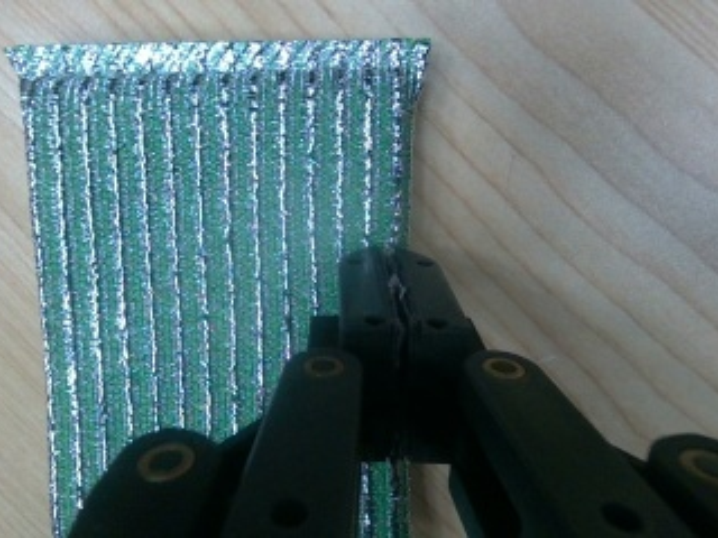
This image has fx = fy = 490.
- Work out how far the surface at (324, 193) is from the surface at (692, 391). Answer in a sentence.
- The surface at (324, 193) and the surface at (692, 391) are 97 millimetres apart.
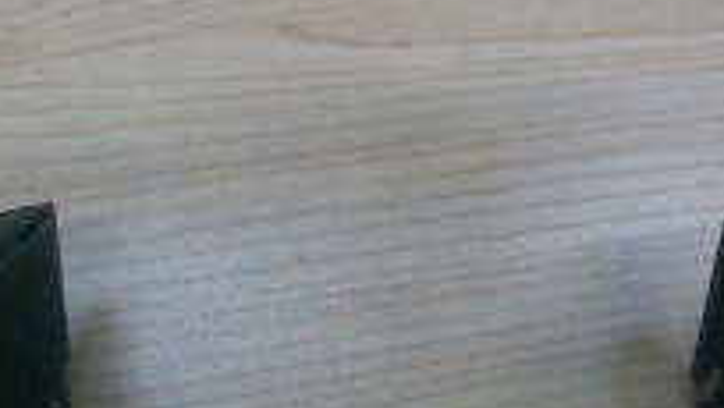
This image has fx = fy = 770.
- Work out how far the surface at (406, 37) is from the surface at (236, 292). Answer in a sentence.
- The surface at (406, 37) and the surface at (236, 292) are 61 millimetres apart.
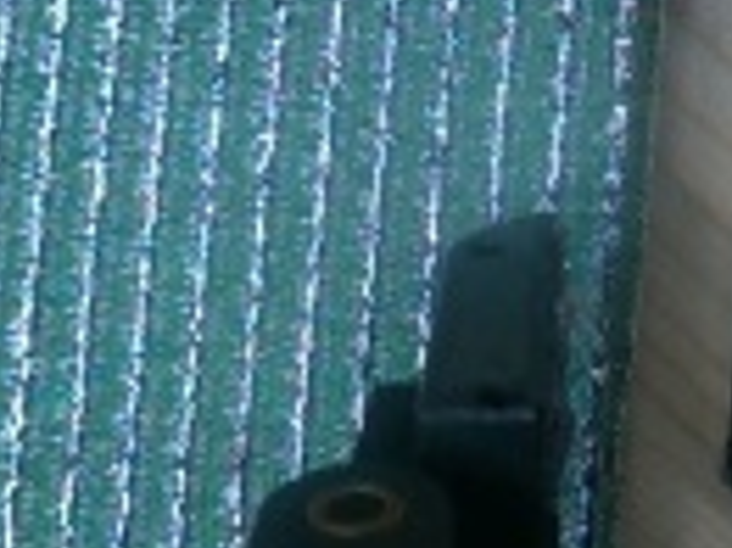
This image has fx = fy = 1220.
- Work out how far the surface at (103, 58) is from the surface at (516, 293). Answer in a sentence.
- The surface at (103, 58) and the surface at (516, 293) are 73 millimetres apart.
